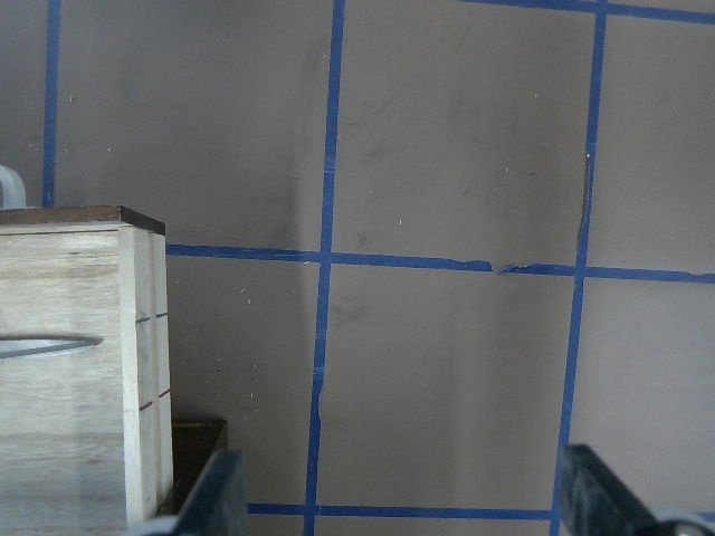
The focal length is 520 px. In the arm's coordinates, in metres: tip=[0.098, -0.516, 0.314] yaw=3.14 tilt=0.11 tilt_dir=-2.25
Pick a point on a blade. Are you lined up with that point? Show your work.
Blade: pixel (34, 346)
Spot straight below the gripper: (353, 326)
Gap right in the picture: about -0.218 m
Gap up in the picture: about 0.009 m (as if seen from straight overhead; perspective puts the point's pixel below the landing spot)
Picture right, in the arm's axes = (cos(yaw), sin(yaw)) = (cos(3.14), sin(3.14)) = (-1.000, 0.002)
Picture up, in the arm's axes = (-sin(yaw), cos(yaw)) = (-0.002, -1.000)
Move = gap right * picture right + gap up * picture up = -0.218 * (-1.000, 0.002) + 0.009 * (-0.002, -1.000) = (0.218, -0.009) m
Target = tip + move = (0.098, -0.516) + (0.218, -0.009) = (0.316, -0.525) m
Distance to move = sqrt(0.218^2 + (-0.009)^2) = 0.218 m
Lined up (within 0.02 m)? 0.218 >= 0.02, so no
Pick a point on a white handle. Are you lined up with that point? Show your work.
White handle: pixel (13, 189)
Spot straight below the gripper: (353, 326)
Gap right in the picture: about -0.211 m
Gap up in the picture: about 0.110 m
Picture right, in the arm's axes = (cos(yaw), sin(yaw)) = (cos(3.14), sin(3.14)) = (-1.000, 0.002)
Picture up, in the arm's axes = (-sin(yaw), cos(yaw)) = (-0.002, -1.000)
Move = gap right * picture right + gap up * picture up = -0.211 * (-1.000, 0.002) + 0.110 * (-0.002, -1.000) = (0.211, -0.110) m
Target = tip + move = (0.098, -0.516) + (0.211, -0.110) = (0.309, -0.626) m
Distance to move = sqrt(0.211^2 + (-0.110)^2) = 0.238 m
Lined up (within 0.02 m)? 0.238 >= 0.02, so no
